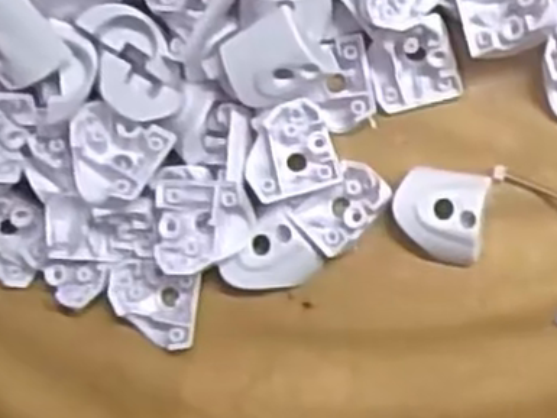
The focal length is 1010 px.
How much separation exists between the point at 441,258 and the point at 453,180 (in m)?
0.027

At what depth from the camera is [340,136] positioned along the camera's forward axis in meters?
0.366

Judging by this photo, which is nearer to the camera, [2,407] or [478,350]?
[478,350]

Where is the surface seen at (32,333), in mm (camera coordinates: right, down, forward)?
(-91, 47, 400)

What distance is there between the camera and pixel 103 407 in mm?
389

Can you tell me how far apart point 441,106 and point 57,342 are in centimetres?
16.9

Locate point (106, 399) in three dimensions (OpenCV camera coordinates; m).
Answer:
(-0.062, 0.071, 0.388)

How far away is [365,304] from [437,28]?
3.96 inches

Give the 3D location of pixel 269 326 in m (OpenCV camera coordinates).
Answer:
(-0.003, 0.042, 0.371)

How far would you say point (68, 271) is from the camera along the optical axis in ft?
1.268

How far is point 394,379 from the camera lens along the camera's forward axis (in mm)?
353

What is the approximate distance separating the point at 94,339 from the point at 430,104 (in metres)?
0.152

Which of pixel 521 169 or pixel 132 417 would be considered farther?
pixel 132 417

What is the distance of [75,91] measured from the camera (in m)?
0.360

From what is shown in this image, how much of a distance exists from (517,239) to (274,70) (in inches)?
4.00

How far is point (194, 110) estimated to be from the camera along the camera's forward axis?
1.201 ft

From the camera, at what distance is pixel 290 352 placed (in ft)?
1.208

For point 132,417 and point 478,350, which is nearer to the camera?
point 478,350

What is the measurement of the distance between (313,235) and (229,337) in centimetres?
5.1

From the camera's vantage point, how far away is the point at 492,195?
34.7 centimetres

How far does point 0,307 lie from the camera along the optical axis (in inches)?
16.00
